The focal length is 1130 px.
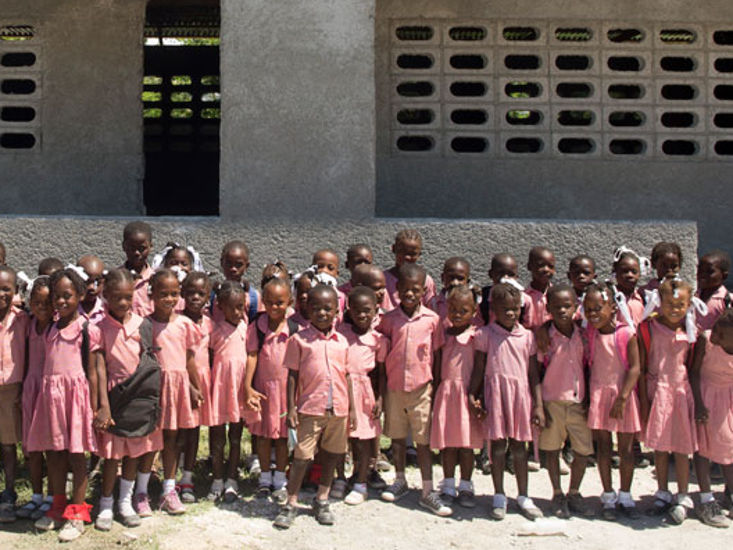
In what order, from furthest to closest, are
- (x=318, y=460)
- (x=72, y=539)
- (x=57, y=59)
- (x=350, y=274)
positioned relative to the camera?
1. (x=57, y=59)
2. (x=350, y=274)
3. (x=318, y=460)
4. (x=72, y=539)

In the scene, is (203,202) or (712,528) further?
(203,202)

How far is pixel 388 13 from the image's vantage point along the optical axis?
27.7ft

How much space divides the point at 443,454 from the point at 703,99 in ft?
15.0

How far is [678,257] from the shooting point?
234 inches

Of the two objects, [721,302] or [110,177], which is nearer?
[721,302]

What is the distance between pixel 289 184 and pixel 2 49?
2848mm

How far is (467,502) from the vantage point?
547 centimetres

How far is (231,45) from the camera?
6.99 meters

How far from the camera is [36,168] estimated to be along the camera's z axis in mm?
8314

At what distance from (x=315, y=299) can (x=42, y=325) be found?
48.1 inches

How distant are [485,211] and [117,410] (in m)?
4.38

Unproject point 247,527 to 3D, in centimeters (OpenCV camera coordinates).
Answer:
(-52, 109, 497)

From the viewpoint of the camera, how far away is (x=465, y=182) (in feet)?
28.3

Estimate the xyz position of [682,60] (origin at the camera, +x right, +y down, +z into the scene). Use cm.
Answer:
(238, -164, 892)

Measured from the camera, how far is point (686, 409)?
5370 millimetres

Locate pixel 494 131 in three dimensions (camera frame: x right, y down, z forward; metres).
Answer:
(0.95, -1.08, 8.66)

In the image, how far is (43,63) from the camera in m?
8.28

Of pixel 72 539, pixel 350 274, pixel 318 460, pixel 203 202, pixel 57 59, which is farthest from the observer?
pixel 203 202

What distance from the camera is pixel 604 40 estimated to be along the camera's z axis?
8.77 m

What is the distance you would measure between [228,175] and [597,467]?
9.08 ft

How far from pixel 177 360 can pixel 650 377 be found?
2.16 metres

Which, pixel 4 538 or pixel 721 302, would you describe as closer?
pixel 4 538
